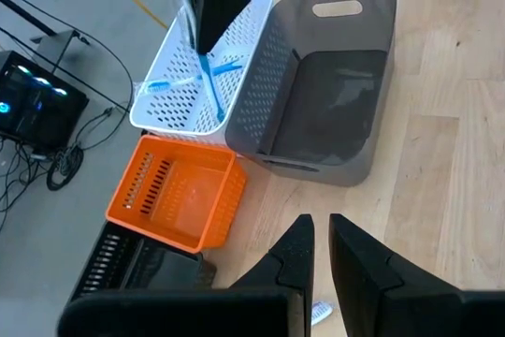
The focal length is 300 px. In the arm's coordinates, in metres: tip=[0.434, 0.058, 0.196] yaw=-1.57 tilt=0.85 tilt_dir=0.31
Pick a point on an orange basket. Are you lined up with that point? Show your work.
Orange basket: pixel (178, 195)
Where the gripper would land, going straight down: (372, 280)
Gap right in the image ≈ -0.234 m
Gap up in the image ≈ 0.113 m
Image right, in the arm's axes = (cos(yaw), sin(yaw)) = (cos(-1.57), sin(-1.57)) = (0.001, -1.000)
Image up, in the arm's axes = (-sin(yaw), cos(yaw)) = (1.000, 0.001)
Move = gap right × image right + gap up × image up = -0.234 × (0.001, -1.000) + 0.113 × (1.000, 0.001) = (0.113, 0.234) m
New position = tip + move = (0.434, 0.058) + (0.113, 0.234) = (0.547, 0.292) m
Length of the move = √(0.113² + 0.234²) = 0.260 m
Lined up (within 0.02 m)? 0.260 ≥ 0.02, so no
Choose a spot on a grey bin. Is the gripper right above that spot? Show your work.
Grey bin: pixel (304, 124)
Where the gripper would land, going straight down: (372, 280)
Gap right in the image ≈ -0.059 m
Gap up in the image ≈ 0.179 m
Image right, in the arm's axes = (cos(yaw), sin(yaw)) = (cos(-1.57), sin(-1.57)) = (0.001, -1.000)
Image up, in the arm's axes = (-sin(yaw), cos(yaw)) = (1.000, 0.001)
Move = gap right × image right + gap up × image up = -0.059 × (0.001, -1.000) + 0.179 × (1.000, 0.001) = (0.179, 0.059) m
New position = tip + move = (0.434, 0.058) + (0.179, 0.059) = (0.613, 0.117) m
Length of the move = √(0.179² + 0.059²) = 0.188 m
Lined up (within 0.02 m)? 0.188 ≥ 0.02, so no
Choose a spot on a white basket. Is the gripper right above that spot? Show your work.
White basket: pixel (173, 112)
Where the gripper would land, going straight down: (372, 280)
Gap right in the image ≈ -0.233 m
Gap up in the image ≈ 0.218 m
Image right, in the arm's axes = (cos(yaw), sin(yaw)) = (cos(-1.57), sin(-1.57)) = (0.001, -1.000)
Image up, in the arm's axes = (-sin(yaw), cos(yaw)) = (1.000, 0.001)
Move = gap right × image right + gap up × image up = -0.233 × (0.001, -1.000) + 0.218 × (1.000, 0.001) = (0.218, 0.233) m
New position = tip + move = (0.434, 0.058) + (0.218, 0.233) = (0.652, 0.291) m
Length of the move = √(0.218² + 0.233²) = 0.319 m
Lined up (within 0.02 m)? 0.319 ≥ 0.02, so no
